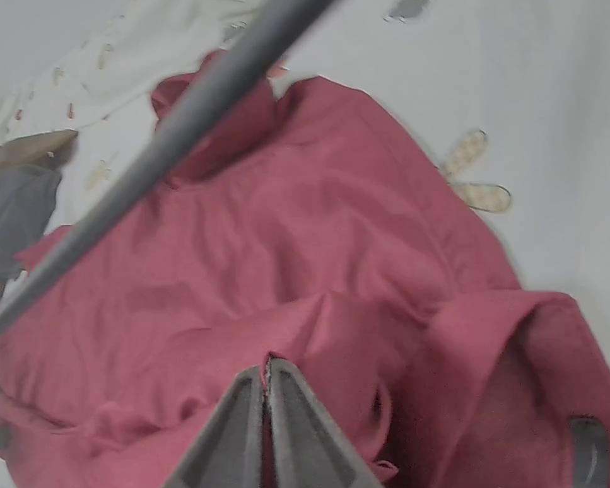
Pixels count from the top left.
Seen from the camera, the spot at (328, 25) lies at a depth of 0.28 m.
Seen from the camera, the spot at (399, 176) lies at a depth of 0.17 m.
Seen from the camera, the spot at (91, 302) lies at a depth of 0.28 m.
